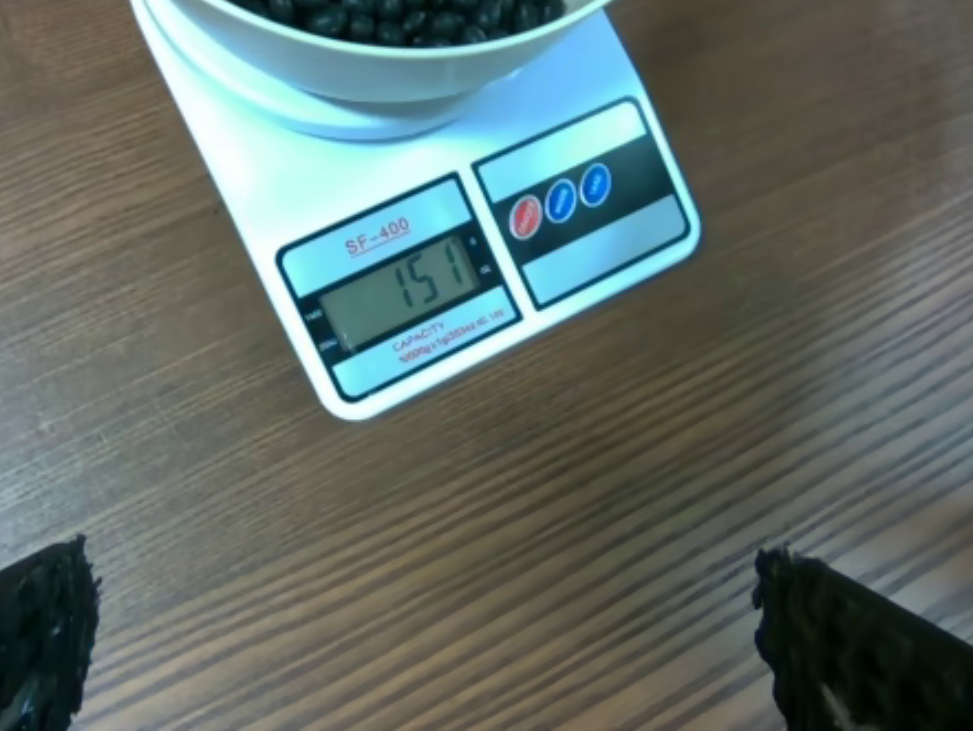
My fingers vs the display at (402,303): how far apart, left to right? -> 13 mm to the left
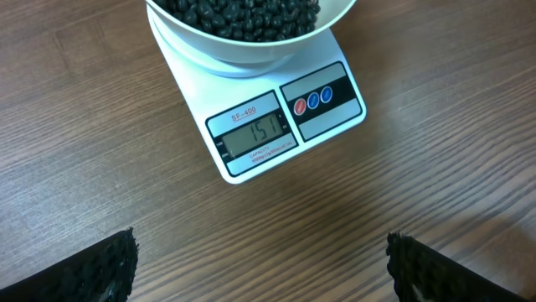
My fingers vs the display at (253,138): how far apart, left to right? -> 13 mm to the left
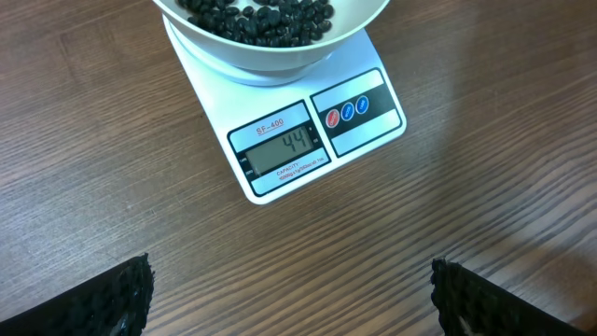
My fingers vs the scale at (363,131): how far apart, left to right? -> 54 mm to the right
